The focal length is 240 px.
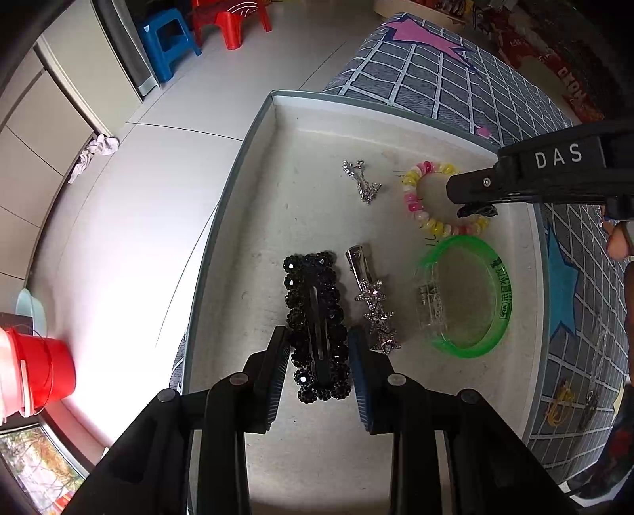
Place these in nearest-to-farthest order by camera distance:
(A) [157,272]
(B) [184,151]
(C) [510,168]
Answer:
1. (C) [510,168]
2. (A) [157,272]
3. (B) [184,151]

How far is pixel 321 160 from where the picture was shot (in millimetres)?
154

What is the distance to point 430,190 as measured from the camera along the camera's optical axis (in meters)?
0.153

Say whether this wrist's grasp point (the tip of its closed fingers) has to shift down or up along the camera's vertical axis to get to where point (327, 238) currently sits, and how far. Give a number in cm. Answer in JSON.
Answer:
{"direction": "up", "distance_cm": 5.4}

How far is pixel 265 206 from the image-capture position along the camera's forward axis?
5.72 inches

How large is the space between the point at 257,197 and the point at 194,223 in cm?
70.8

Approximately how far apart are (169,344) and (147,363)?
5.05 inches

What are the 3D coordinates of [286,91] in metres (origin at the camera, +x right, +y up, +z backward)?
(-0.022, 0.120, -0.131)

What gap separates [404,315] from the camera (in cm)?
13.4

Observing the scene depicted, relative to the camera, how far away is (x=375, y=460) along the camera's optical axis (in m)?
0.114

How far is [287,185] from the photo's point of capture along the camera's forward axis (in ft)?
0.489

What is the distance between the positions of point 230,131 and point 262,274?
93.3cm

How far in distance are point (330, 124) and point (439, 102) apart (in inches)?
5.44

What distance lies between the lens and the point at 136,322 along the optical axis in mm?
648

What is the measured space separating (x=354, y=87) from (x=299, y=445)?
0.928 feet

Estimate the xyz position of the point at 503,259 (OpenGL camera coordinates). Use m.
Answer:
(0.140, 0.008, -0.148)

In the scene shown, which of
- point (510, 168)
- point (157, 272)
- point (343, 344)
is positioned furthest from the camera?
point (157, 272)

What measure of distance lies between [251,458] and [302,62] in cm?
146.4

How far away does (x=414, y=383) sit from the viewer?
2.81 inches

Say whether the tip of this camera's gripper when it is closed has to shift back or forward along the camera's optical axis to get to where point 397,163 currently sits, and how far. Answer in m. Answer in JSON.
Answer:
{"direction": "forward", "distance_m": 0.027}

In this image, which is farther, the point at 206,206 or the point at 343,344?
the point at 206,206

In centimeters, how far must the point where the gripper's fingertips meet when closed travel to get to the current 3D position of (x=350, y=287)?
3.1

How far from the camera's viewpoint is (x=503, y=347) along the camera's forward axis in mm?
134

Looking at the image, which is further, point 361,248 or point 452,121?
point 452,121

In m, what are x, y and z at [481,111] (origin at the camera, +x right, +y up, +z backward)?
(0.189, 0.186, -0.194)

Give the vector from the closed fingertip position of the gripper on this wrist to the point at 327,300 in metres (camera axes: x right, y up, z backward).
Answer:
(0.004, 0.019, 0.002)
